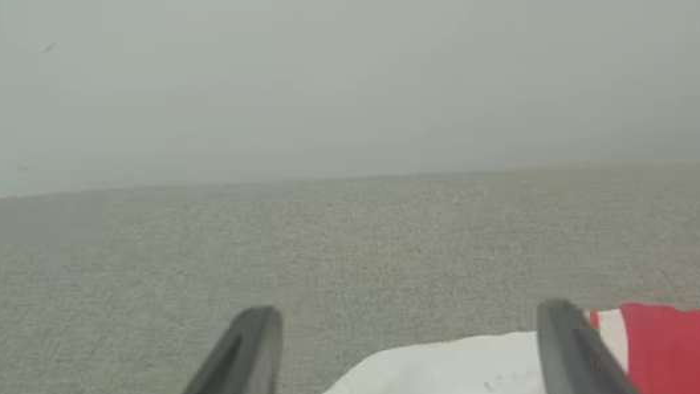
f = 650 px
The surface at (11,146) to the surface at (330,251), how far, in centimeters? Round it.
42
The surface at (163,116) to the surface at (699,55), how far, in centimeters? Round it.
47
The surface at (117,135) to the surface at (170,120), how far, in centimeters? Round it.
5
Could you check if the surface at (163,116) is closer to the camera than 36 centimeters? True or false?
false
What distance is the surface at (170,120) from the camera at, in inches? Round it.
24
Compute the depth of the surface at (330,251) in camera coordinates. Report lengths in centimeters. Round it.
34
